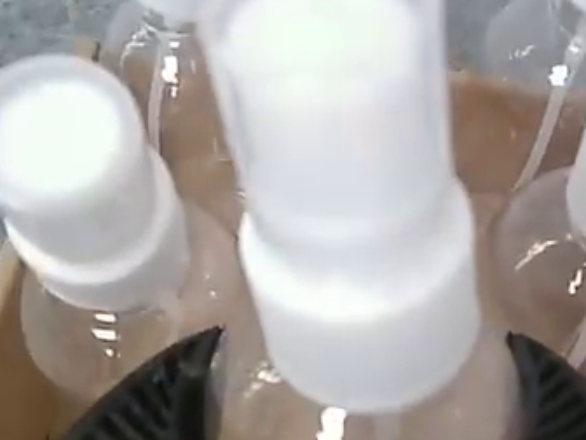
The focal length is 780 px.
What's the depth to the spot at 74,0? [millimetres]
336 millimetres
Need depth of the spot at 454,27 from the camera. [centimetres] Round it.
32 centimetres
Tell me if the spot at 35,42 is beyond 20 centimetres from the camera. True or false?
True
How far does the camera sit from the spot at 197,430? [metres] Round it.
0.11 metres
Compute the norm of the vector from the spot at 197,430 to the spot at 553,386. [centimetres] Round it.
5 centimetres
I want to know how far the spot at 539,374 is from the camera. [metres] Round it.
0.11 metres
